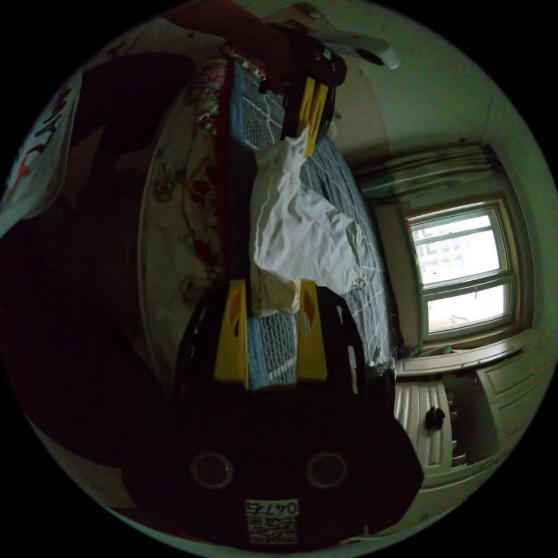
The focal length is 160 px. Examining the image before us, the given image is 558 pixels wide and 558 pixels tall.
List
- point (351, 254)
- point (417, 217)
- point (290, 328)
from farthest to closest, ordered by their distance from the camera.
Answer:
point (417, 217), point (351, 254), point (290, 328)

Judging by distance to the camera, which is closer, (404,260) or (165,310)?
(165,310)

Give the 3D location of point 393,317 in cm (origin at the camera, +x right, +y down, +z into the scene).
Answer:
(145.2, 41.6, 181.9)

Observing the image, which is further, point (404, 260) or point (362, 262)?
point (404, 260)

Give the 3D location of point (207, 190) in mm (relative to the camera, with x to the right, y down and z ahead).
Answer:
(-96, -122, 182)

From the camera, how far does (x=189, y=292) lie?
0.525 feet

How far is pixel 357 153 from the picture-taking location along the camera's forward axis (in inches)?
55.33

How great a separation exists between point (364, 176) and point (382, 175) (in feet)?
0.707

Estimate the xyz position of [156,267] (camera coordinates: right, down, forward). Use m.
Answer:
(-0.128, -0.018, 0.140)

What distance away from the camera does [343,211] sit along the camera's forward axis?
68.7cm

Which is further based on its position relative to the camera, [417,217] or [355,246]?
[417,217]

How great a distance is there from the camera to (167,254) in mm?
148

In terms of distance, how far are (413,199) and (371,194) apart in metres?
0.615

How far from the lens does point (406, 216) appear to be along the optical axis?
1.639 m

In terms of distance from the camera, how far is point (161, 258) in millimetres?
144

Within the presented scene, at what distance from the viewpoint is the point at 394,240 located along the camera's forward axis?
1764 mm

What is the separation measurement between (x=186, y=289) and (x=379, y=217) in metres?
2.339

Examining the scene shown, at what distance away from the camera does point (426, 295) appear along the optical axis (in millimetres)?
1600

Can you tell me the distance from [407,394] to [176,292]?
69.79 inches

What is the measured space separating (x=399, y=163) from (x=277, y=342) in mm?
2330

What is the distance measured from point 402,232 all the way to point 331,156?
150.9 centimetres

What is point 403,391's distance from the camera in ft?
3.470

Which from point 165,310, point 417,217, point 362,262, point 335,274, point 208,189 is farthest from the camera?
point 417,217
